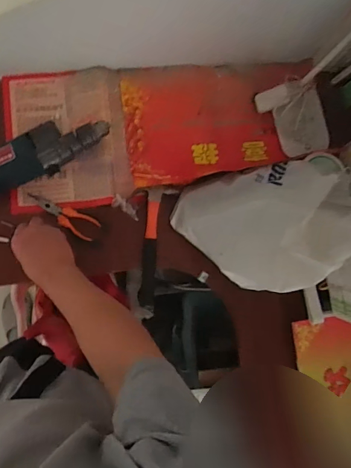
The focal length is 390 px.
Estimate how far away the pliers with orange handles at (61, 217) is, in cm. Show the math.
Edges: (28, 192), (99, 228)
Real span ≈ 14.8 cm
Apparent span = sqrt((99 - 28)^2 + (228 - 192)^2) = 80 px
Depth = focal length * real span / apparent span = 390 * 14.8 / 80 = 72.2 cm
